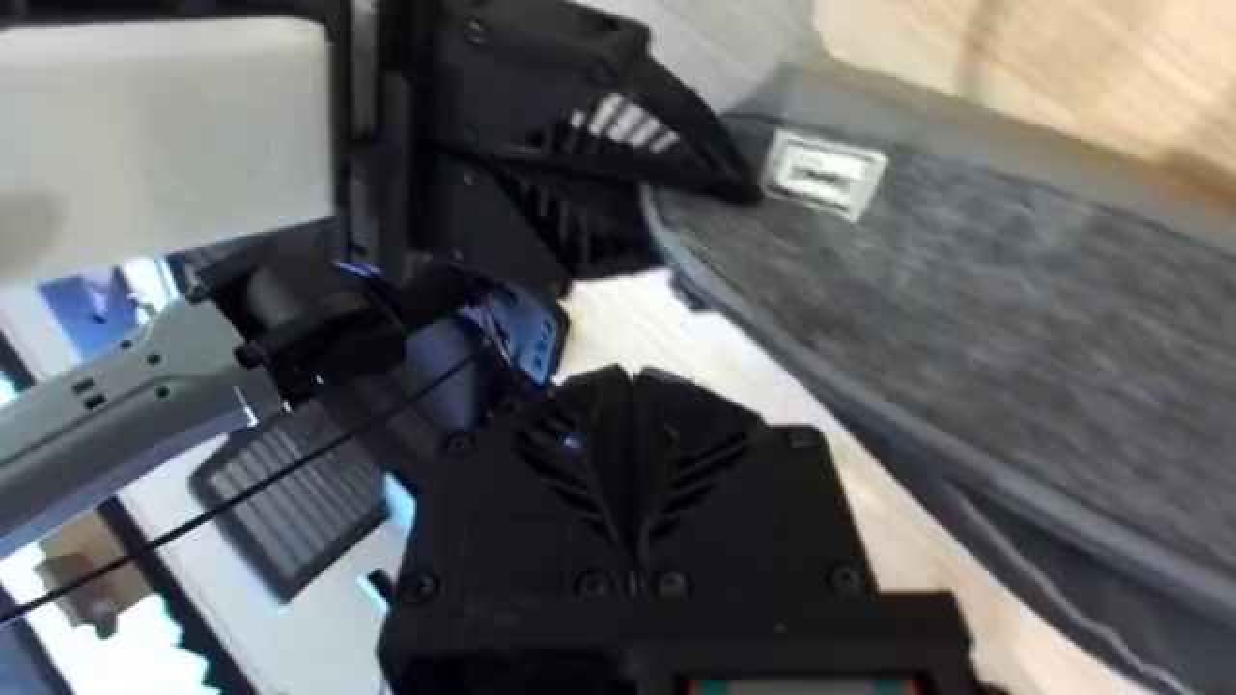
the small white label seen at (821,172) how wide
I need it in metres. ~0.020 meters.
